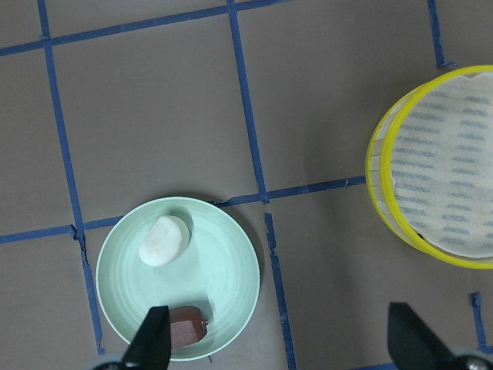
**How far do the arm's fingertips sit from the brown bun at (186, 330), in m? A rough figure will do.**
0.29 meters.

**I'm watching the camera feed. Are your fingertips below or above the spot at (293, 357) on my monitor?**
Above.

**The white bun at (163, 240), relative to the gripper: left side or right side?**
Left.

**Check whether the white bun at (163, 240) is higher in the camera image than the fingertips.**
Yes.

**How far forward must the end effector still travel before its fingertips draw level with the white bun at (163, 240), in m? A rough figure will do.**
0.25 meters.

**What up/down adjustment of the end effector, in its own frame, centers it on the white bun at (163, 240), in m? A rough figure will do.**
0.03 meters down.

